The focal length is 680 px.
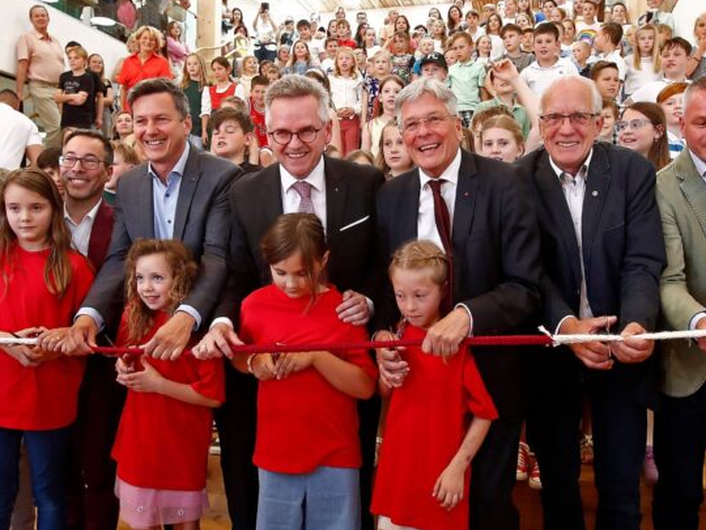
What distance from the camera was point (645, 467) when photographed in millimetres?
2941

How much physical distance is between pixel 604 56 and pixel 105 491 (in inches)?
252

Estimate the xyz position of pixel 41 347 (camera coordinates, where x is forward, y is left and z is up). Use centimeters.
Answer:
(231, 102, -27)

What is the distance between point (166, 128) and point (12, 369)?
3.27ft

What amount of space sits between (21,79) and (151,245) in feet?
25.1

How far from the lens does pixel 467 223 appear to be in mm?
2156

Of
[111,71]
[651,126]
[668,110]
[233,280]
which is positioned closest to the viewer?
[233,280]

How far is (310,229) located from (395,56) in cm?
616

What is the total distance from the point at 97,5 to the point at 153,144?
9093mm

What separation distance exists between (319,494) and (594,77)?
13.7ft

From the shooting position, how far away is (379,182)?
2.45 metres

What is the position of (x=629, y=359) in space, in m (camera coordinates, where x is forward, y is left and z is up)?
(1.91, -0.79, -0.27)

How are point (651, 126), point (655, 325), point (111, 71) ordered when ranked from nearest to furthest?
point (655, 325) → point (651, 126) → point (111, 71)

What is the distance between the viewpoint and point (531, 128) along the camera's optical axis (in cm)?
452

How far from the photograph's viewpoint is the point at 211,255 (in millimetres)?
2467

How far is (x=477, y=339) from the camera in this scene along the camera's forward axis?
1.94m

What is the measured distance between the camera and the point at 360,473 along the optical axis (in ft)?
7.64

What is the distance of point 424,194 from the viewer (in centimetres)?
225

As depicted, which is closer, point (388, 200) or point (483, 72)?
point (388, 200)

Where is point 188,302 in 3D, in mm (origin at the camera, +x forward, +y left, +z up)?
(2285, 539, -126)

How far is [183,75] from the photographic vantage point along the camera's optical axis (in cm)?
777

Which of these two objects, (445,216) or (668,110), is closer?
(445,216)

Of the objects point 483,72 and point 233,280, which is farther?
point 483,72
